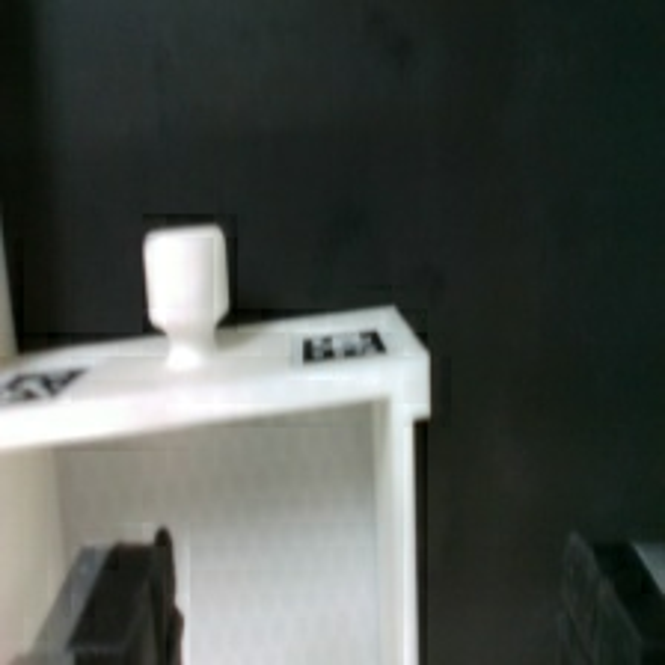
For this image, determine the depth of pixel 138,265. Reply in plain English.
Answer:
From the lens, pixel 138,265 is about 14.1 cm away.
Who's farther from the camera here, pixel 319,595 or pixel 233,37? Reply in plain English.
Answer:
Ranking pixel 319,595 and pixel 233,37 by depth, the farther comes out as pixel 319,595.
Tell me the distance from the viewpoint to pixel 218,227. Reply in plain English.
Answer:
The range from the camera to pixel 218,227 is 14.1 cm.
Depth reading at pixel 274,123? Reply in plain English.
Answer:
Pixel 274,123 appears at a camera distance of 13.8 cm.
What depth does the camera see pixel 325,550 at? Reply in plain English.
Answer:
The z-distance from the camera to pixel 325,550 is 15.6 cm.
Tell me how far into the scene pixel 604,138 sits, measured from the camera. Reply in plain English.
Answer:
In camera coordinates, pixel 604,138 has a depth of 14.4 cm.
